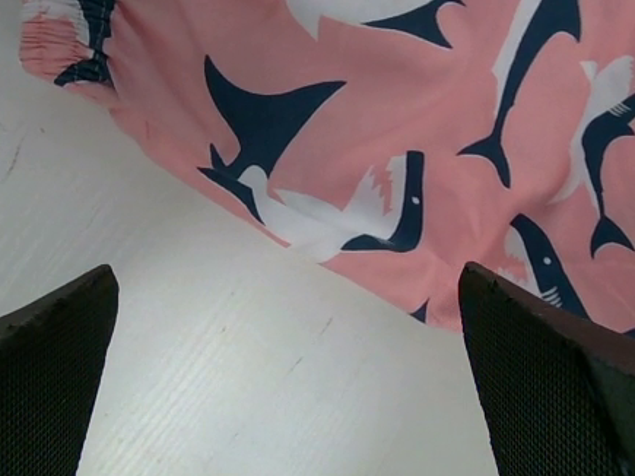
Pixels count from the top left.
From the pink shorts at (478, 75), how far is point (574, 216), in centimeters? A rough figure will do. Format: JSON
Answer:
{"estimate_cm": 10}
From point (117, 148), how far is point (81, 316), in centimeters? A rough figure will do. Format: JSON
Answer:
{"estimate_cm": 13}
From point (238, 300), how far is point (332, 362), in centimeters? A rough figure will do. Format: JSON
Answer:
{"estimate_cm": 6}
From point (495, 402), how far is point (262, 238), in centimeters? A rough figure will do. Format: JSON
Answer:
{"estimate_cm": 16}
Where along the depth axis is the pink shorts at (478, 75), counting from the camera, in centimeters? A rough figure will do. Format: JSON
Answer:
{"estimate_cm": 26}
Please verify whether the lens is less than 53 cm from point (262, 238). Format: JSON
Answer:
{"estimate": true}
